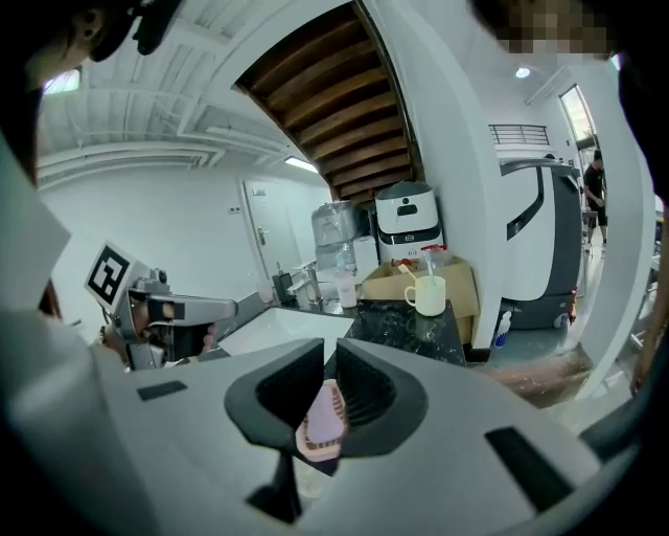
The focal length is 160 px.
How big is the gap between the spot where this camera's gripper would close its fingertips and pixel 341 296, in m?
0.450

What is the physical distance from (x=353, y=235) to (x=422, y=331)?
1336 millimetres

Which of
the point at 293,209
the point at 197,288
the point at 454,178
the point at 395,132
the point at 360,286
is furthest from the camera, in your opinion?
the point at 293,209

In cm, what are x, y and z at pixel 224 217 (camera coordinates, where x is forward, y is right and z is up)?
(210.5, -170.6, 71.1)

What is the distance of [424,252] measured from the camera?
3.545ft

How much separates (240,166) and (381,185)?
243.1cm

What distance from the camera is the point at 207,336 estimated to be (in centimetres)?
16.1

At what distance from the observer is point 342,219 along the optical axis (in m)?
1.584

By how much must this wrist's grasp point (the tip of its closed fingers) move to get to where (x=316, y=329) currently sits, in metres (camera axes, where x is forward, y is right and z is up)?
(0.462, -0.061, -0.199)

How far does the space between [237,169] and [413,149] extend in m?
2.752

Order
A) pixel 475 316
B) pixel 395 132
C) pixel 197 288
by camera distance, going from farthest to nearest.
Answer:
1. pixel 197 288
2. pixel 395 132
3. pixel 475 316

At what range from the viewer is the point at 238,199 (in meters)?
2.310

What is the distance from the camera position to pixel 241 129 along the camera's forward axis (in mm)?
1561

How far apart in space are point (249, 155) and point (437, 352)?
3572 millimetres

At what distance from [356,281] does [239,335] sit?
93.6cm

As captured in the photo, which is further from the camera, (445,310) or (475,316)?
(475,316)

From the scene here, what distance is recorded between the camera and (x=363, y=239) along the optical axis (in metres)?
1.250

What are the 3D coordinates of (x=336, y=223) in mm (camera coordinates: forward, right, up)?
(1606, 21, 412)

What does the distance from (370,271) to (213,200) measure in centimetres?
245.5

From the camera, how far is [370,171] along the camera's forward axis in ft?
6.585

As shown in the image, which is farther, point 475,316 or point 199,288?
point 199,288

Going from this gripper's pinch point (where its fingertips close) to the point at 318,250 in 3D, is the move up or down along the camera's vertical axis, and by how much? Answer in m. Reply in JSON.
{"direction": "up", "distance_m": 0.192}

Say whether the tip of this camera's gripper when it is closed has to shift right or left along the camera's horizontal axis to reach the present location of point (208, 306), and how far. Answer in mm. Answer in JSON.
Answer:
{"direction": "left", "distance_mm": 138}

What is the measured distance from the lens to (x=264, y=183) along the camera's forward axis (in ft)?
9.044

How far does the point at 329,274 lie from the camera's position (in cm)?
150.3

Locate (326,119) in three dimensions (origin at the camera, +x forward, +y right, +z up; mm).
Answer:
(1388, -81, 1589)
